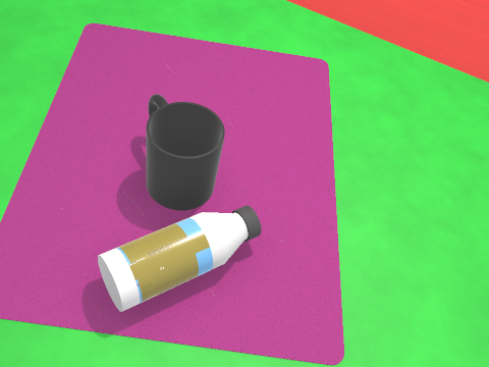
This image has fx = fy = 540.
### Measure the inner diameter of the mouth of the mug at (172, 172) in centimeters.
6.5

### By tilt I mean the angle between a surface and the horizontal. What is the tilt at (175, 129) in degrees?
89

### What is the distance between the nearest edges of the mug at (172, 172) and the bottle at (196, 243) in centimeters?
2.7

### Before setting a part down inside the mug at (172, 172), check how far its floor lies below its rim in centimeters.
7.5

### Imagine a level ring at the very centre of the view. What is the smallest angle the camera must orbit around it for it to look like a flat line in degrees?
50

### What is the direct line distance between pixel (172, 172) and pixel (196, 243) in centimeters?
7.1

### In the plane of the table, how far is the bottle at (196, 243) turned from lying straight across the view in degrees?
33

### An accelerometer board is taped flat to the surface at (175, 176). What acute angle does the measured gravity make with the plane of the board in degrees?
1

